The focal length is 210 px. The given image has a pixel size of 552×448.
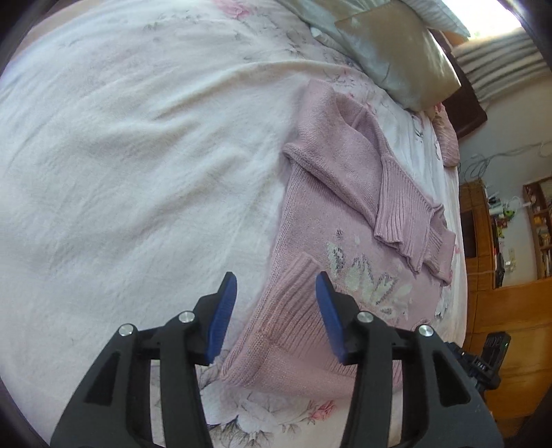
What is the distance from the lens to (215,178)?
6.83 inches

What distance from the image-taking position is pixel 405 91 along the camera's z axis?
0.482 metres

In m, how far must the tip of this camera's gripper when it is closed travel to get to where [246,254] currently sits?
0.055

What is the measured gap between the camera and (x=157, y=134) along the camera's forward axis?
0.144m

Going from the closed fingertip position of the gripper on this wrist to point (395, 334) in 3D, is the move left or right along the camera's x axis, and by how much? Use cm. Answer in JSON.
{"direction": "right", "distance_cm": 4.7}

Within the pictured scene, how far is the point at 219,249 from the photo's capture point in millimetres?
165

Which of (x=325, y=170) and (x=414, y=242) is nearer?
(x=325, y=170)

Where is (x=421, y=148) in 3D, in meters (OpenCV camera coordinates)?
(0.440, -0.240, 0.508)

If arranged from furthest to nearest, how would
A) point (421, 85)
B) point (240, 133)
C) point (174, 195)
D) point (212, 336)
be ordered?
point (421, 85) → point (240, 133) → point (174, 195) → point (212, 336)

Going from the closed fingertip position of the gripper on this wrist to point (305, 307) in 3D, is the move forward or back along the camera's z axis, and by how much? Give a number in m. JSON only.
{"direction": "forward", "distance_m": 0.047}

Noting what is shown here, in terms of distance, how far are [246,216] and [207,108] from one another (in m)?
0.114

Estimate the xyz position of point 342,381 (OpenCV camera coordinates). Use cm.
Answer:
(7.1, 16.8, 17.6)

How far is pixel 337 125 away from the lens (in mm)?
277

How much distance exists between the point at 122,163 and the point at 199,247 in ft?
0.301

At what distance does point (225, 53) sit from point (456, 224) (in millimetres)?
1057

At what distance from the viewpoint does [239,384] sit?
138mm

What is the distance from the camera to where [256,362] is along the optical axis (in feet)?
0.478

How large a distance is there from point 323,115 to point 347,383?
32.0cm

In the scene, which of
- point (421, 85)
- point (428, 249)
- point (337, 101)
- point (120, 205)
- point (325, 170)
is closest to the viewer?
point (120, 205)

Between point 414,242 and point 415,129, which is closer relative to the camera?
point 414,242

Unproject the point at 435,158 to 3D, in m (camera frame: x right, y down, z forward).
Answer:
(0.645, -0.276, 0.656)

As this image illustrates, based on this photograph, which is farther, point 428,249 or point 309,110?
point 428,249

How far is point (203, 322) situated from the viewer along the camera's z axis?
0.246 ft

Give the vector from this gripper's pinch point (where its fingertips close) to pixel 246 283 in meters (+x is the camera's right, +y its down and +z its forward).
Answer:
(-0.026, 0.013, 0.042)

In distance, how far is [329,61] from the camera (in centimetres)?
37.5

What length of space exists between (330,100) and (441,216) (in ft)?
1.338

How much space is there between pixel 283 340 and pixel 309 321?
0.030m
